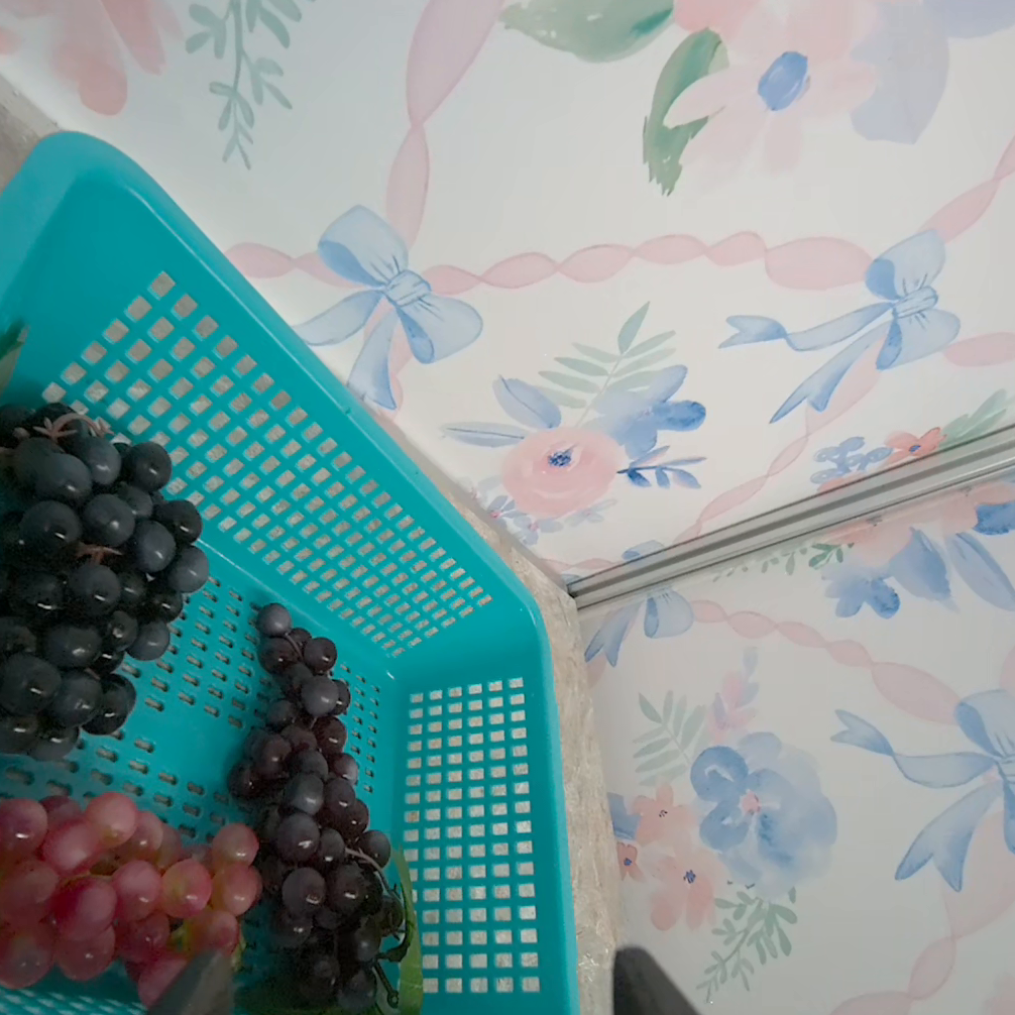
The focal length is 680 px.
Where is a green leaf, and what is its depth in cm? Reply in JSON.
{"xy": [596, 17], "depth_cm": 35.6}
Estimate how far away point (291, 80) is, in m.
0.368
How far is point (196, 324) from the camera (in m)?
0.270
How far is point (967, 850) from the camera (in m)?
0.616
